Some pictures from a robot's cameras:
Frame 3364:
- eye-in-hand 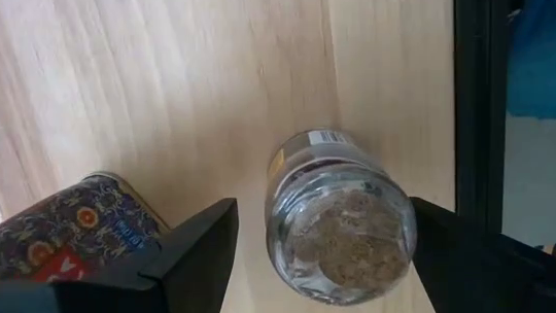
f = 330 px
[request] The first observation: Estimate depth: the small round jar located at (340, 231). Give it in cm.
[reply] 8.2 cm
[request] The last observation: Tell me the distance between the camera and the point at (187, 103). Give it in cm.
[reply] 12.5 cm
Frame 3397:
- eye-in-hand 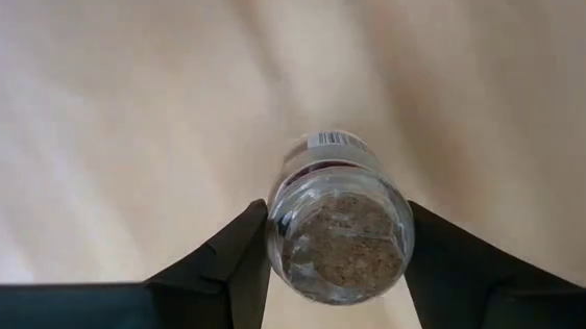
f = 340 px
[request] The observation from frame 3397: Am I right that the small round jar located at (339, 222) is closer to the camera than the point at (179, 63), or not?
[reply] Yes
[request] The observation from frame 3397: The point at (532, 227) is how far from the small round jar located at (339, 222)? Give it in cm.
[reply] 12.7 cm
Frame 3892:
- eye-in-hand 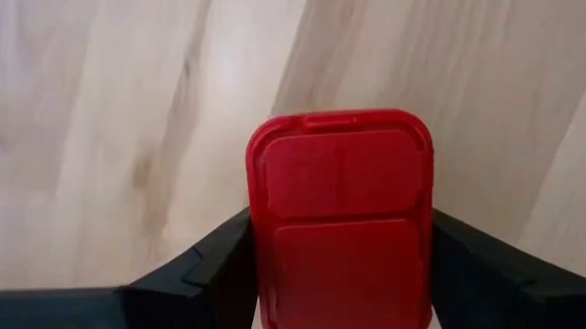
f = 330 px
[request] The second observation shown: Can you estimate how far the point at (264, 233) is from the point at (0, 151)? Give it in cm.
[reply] 20.0 cm
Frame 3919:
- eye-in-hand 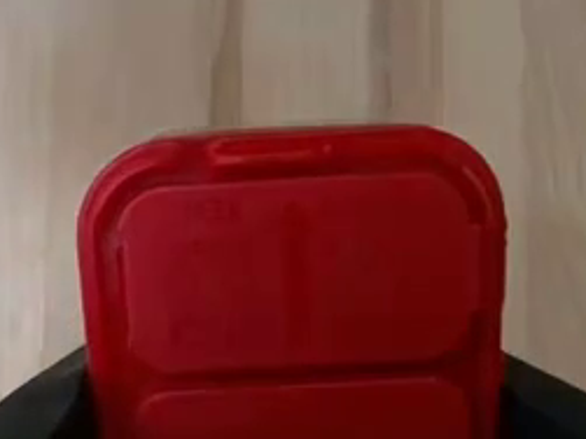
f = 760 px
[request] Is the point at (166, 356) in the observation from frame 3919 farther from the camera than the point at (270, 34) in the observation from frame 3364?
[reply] No
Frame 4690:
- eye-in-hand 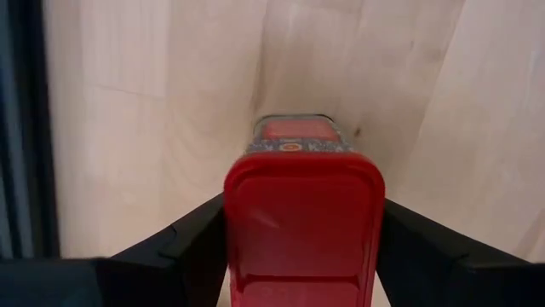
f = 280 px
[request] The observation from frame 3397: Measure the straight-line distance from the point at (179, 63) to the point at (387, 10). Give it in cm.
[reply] 10.4 cm
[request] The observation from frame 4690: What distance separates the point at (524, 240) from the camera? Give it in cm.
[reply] 16.4 cm
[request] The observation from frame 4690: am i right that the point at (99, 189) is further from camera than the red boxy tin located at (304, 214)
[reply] Yes
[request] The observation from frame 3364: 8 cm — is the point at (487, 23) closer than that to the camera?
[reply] No
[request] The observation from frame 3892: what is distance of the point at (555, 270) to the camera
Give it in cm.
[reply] 6.1 cm
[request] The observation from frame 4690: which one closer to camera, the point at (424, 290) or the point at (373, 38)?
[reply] The point at (424, 290)
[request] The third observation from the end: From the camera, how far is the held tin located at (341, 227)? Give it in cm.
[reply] 8.4 cm
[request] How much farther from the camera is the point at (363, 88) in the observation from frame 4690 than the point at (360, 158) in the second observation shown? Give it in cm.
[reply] 4.2 cm
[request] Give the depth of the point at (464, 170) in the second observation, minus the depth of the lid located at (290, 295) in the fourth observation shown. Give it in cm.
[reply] 7.5 cm
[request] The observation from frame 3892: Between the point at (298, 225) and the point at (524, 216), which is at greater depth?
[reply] The point at (524, 216)
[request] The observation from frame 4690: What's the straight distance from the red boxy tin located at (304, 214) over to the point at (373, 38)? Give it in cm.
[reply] 10.0 cm
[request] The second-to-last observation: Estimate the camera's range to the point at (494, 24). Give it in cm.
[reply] 24.0 cm
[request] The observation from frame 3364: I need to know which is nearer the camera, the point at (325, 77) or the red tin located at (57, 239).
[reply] The red tin located at (57, 239)
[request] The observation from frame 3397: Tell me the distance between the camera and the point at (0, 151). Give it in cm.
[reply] 20.1 cm
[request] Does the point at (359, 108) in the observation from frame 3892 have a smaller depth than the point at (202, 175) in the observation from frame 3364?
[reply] No
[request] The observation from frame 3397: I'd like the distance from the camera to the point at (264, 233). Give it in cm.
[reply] 8.7 cm
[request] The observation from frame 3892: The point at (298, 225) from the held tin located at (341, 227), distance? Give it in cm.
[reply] 1.1 cm
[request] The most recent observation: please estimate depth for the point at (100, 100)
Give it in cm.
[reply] 15.1 cm
